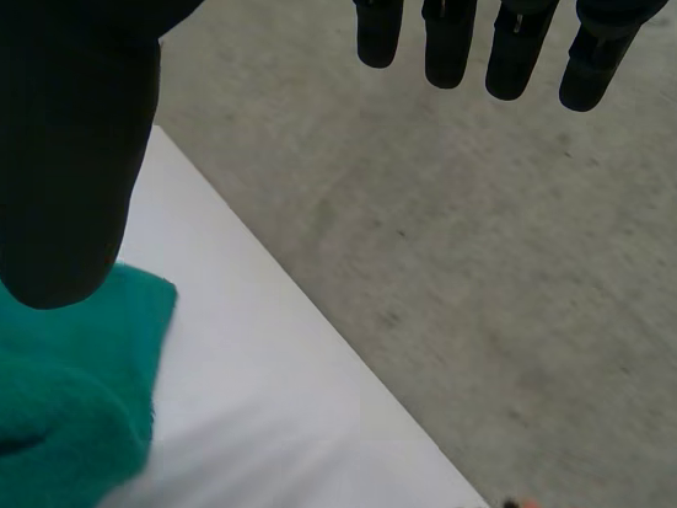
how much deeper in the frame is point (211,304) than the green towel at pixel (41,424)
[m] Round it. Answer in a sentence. It's 0.24 m farther away.
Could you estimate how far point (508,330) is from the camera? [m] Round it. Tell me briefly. About 0.63 m from the camera.
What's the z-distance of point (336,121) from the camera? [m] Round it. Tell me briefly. 0.73 m from the camera.
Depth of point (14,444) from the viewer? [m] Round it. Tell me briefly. 0.26 m.
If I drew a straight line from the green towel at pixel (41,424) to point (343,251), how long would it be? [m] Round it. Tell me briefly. approx 0.49 m
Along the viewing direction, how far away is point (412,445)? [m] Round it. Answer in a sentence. It's roughly 0.60 m from the lens.
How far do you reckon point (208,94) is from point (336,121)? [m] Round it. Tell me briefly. About 0.24 m.
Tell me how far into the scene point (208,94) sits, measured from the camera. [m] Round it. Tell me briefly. About 0.82 m from the camera.
